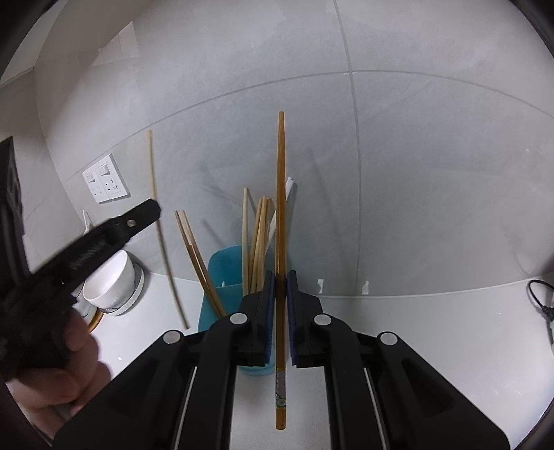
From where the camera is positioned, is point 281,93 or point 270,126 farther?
point 270,126

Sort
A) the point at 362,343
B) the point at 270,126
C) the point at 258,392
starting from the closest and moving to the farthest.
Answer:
the point at 362,343, the point at 270,126, the point at 258,392

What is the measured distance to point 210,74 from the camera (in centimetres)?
17.6

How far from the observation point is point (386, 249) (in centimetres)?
26.7

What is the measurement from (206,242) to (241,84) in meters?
0.26

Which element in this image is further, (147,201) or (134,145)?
(134,145)

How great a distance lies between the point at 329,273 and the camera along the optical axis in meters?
0.32

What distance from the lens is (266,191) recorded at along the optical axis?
0.841 ft

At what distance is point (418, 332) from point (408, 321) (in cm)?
2.7

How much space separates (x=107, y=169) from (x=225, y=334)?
40.3cm

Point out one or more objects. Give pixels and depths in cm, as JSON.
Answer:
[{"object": "darker amber chopstick", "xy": [280, 190], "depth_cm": 14.5}, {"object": "white worktop", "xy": [433, 332], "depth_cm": 25.1}]

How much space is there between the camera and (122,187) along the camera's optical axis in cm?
31.2

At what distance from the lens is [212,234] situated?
0.33 metres

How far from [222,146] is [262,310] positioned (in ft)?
0.67

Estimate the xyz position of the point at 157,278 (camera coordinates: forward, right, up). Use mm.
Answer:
(487, -328, -139)

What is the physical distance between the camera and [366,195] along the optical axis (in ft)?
0.74

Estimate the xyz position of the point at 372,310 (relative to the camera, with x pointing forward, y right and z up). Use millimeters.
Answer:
(320, 154, -142)

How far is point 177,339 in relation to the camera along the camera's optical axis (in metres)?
0.06
